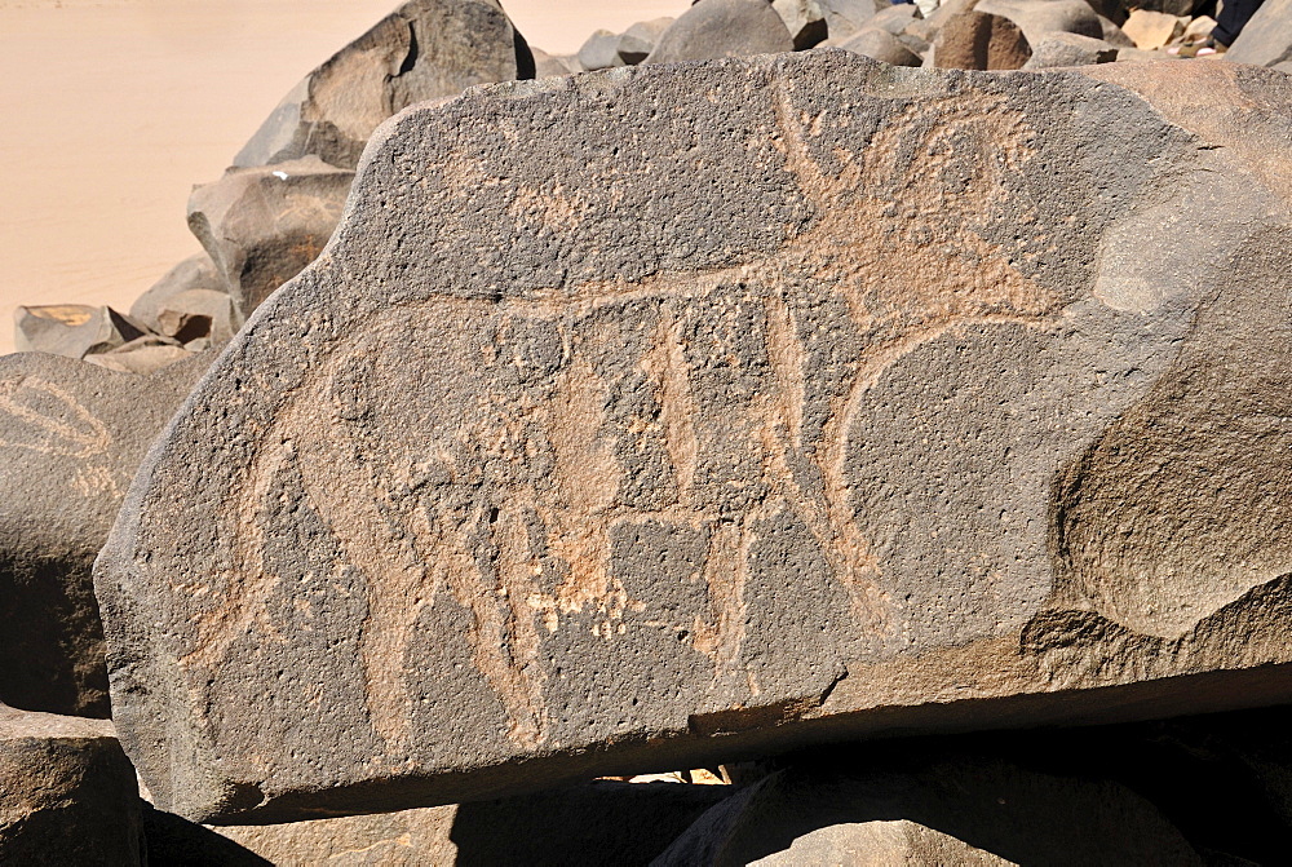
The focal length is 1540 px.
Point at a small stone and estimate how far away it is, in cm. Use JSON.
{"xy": [71, 330], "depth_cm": 291.2}
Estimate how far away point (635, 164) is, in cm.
132.3
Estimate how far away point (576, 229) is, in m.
1.313
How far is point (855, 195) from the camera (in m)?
1.330
